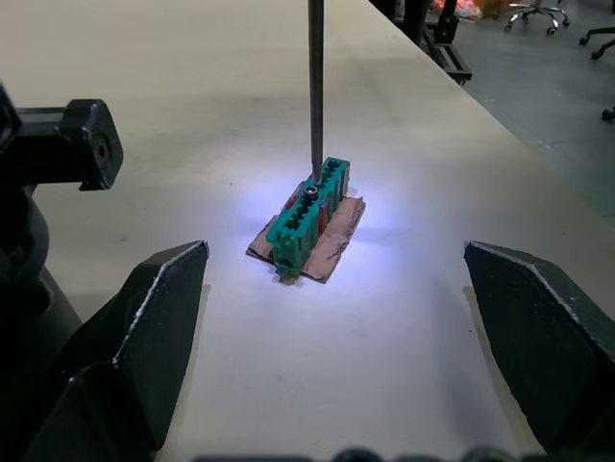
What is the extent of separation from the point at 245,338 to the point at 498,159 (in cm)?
13.9

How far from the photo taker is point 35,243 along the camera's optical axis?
6.1 cm

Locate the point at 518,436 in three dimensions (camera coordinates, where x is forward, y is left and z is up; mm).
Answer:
(80, -46, -45)

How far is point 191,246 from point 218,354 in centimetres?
2.8

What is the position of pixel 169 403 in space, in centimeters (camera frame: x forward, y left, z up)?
(7.4, 2.7, -3.5)

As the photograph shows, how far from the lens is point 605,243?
0.413 feet

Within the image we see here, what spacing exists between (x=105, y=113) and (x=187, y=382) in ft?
0.204

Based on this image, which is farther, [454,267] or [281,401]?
[454,267]

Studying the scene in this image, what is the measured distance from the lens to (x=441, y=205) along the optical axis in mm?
142

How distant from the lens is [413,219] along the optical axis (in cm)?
13.5

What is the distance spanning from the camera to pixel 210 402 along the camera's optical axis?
0.281ft

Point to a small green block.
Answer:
(307,217)

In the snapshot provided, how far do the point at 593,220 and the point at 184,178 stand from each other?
0.508ft

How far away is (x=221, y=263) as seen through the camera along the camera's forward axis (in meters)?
0.117

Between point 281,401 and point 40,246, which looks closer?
point 40,246

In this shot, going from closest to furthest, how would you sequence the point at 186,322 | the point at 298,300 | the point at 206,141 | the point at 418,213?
1. the point at 186,322
2. the point at 298,300
3. the point at 418,213
4. the point at 206,141

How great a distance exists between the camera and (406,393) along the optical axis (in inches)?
3.46

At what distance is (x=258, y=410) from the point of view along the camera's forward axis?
8.5 centimetres
